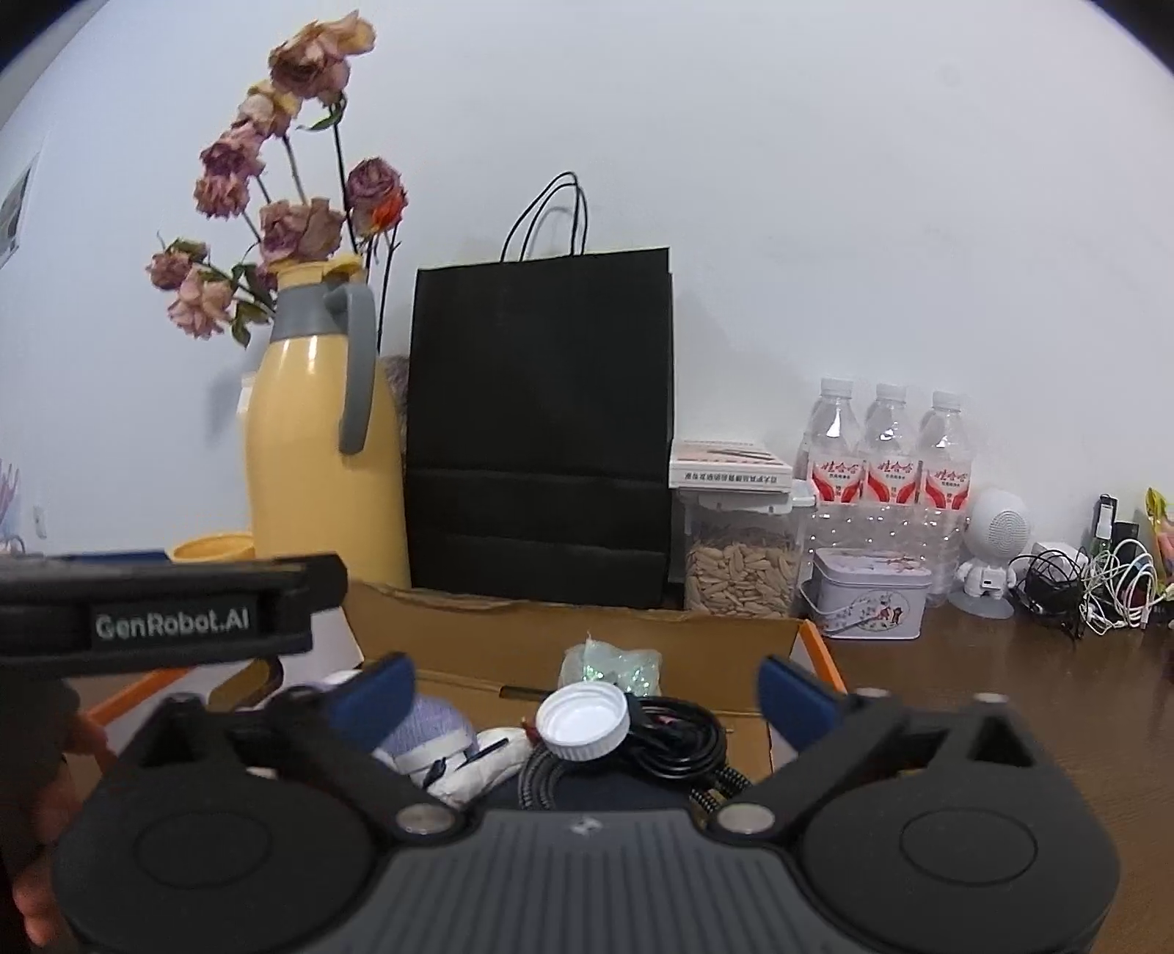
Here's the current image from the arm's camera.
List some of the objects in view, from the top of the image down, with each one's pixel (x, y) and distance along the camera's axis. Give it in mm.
dried rose: [377, 196]; 383 mm
dried rose: [221, 197]; 405 mm
dried rose: [311, 232]; 391 mm
dried rose: [167, 270]; 449 mm
dried rose: [201, 304]; 400 mm
white plastic cap: [833, 387]; 495 mm
black paper bag: [540, 398]; 479 mm
clear plastic bottle: [946, 455]; 471 mm
clear plastic bottle: [829, 457]; 496 mm
clear plastic bottle: [891, 461]; 482 mm
yellow thermos jug: [323, 466]; 377 mm
clear plastic jar: [745, 552]; 452 mm
cardboard box: [492, 659]; 357 mm
clear plastic bag: [635, 672]; 288 mm
white plastic cap: [582, 721]; 168 mm
black coiled cable: [668, 740]; 177 mm

